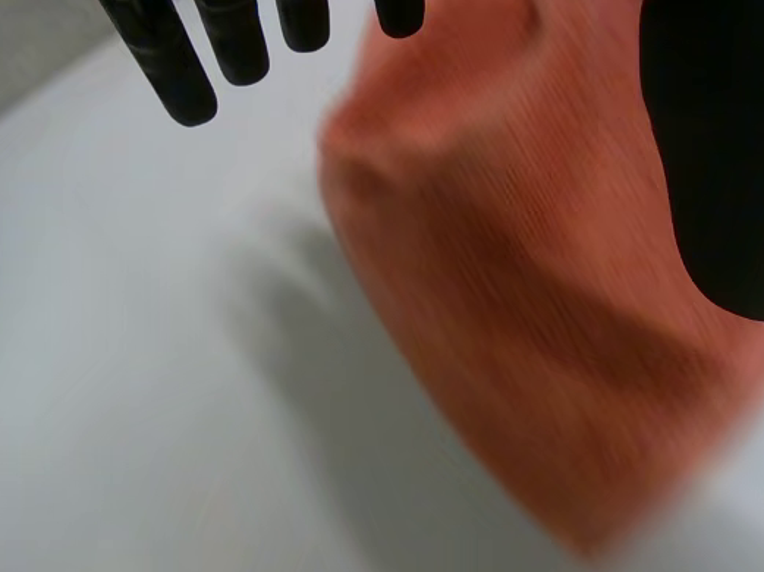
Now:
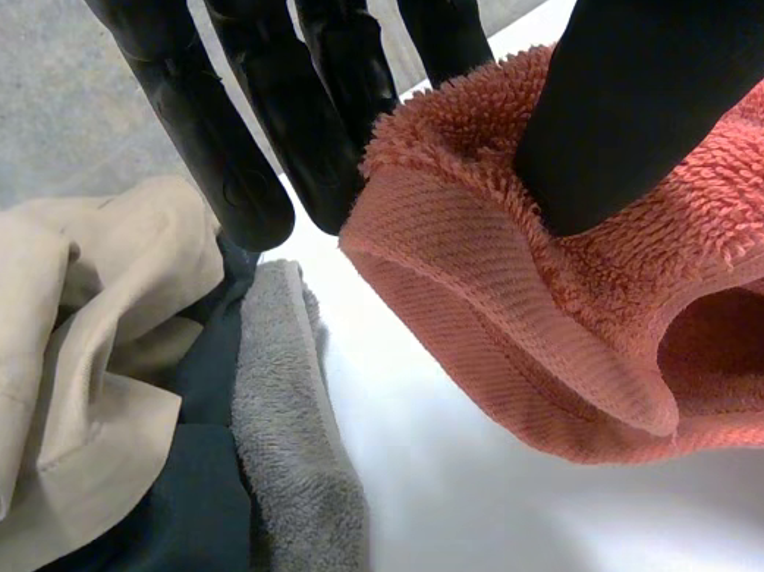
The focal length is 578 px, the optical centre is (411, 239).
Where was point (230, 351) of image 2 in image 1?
out of view
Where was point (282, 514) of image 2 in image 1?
out of view
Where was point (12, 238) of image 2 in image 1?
out of view
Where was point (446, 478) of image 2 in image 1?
[17, 460]
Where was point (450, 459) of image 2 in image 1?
[28, 435]
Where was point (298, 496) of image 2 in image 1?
out of view
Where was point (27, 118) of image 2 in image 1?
out of view
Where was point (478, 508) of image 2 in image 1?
[44, 488]
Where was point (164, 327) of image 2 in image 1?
out of view
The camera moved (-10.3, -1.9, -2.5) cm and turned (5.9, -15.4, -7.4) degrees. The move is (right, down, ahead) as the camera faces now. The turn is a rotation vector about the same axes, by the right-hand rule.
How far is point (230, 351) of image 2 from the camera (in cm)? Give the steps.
In image 1: out of view, so can't triangulate
Estimated depth ~ 28.0 cm
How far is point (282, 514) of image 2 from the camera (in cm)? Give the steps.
In image 1: out of view, so can't triangulate
Estimated depth ~ 23.9 cm
